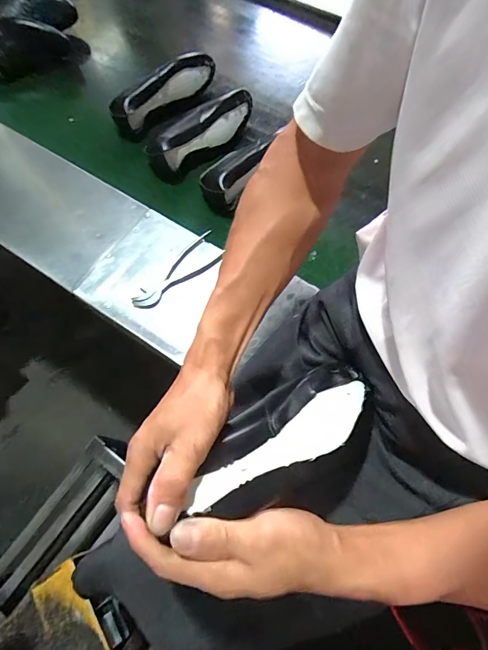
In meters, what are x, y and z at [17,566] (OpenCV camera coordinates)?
(-0.548, 0.584, 0.894)

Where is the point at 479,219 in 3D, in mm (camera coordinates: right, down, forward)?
(146, -65, 229)

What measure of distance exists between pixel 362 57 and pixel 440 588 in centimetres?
38.0

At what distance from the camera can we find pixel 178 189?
2.536 ft

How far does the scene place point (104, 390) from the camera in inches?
53.99

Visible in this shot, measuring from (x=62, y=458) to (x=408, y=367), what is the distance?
134.5 cm

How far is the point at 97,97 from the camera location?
1052 mm

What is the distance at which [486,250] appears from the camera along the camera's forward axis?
0.742 ft

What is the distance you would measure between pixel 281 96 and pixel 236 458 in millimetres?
873

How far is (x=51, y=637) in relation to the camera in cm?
73.1

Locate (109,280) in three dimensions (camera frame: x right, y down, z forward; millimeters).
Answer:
(-242, -80, 664)

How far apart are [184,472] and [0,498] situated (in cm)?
129.5

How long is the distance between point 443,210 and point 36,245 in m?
0.678

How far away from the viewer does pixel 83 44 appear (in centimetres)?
95.8

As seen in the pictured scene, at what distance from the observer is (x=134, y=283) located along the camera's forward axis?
656 millimetres

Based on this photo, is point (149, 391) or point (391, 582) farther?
point (149, 391)

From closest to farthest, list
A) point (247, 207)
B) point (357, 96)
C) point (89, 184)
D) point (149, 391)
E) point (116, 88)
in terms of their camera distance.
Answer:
point (357, 96) < point (247, 207) < point (89, 184) < point (116, 88) < point (149, 391)

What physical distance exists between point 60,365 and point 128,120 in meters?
0.856

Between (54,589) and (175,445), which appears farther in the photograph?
(54,589)

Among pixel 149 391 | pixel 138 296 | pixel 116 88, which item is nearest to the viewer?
pixel 138 296

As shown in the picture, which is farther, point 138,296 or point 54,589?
point 54,589

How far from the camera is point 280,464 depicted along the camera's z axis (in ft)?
1.077

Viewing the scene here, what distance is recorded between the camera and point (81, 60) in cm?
97.0
